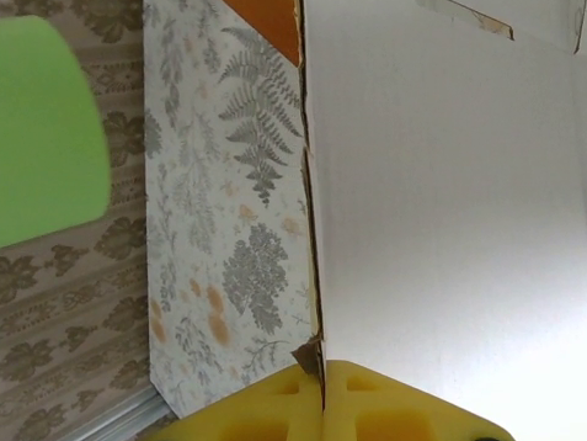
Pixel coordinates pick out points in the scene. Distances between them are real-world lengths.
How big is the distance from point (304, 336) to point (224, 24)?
269mm

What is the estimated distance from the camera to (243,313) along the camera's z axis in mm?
498

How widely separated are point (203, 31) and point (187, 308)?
335 mm

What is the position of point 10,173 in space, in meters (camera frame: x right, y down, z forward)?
(-0.092, -0.015, 0.159)

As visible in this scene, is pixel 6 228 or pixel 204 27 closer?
pixel 6 228

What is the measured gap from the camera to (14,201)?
0.164 m

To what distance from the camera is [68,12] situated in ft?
1.398

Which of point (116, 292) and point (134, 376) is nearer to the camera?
point (116, 292)

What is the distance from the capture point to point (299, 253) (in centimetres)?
39.6

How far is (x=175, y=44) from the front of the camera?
1.414 ft

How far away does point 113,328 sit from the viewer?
0.699m

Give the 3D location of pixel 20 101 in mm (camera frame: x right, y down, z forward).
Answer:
(-88, -38, 157)

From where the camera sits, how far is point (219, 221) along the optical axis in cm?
47.1

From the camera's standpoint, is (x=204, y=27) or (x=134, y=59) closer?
(x=204, y=27)

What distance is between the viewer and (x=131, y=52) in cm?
48.5

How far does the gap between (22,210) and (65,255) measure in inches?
17.41

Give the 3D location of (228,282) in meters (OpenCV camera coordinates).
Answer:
(-0.067, 0.064, 0.500)

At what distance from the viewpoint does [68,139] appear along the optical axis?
6.58 inches

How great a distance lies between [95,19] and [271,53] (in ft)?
0.673

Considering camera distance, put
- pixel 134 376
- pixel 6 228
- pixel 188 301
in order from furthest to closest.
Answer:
pixel 134 376 > pixel 188 301 > pixel 6 228

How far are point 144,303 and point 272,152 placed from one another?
0.427 meters

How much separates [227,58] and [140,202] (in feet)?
0.915

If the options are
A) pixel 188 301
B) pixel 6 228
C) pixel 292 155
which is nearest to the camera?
pixel 6 228
